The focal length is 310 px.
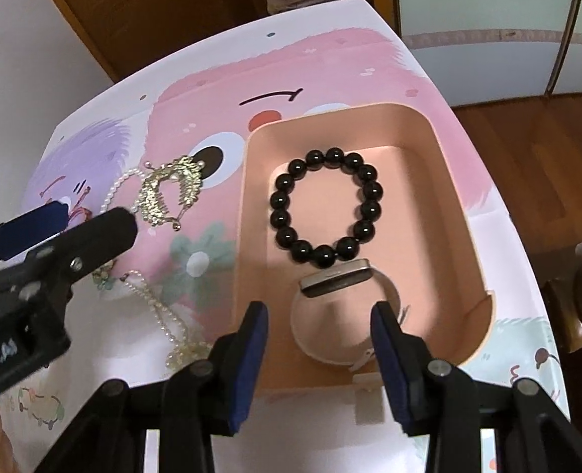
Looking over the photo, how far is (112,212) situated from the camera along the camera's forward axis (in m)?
0.111

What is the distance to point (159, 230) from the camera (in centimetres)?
26.2

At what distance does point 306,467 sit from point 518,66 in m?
1.335

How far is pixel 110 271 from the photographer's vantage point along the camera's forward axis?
0.854ft

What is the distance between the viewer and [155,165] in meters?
0.306

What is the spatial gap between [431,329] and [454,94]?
1.122 meters

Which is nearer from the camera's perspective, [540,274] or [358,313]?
[358,313]

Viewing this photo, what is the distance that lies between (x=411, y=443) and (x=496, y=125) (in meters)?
1.218

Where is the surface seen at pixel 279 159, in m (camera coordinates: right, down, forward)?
(-0.010, -0.061, 0.240)

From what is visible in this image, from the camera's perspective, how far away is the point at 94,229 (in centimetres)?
10.3

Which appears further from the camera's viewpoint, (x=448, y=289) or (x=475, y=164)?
(x=475, y=164)

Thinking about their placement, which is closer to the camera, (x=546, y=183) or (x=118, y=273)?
(x=118, y=273)

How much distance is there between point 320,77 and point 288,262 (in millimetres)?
209

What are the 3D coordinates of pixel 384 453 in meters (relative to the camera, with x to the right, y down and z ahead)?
(0.050, 0.125, 0.138)

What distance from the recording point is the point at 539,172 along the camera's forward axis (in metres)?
0.818

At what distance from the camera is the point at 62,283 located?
3.29 inches

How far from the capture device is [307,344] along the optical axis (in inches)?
6.85
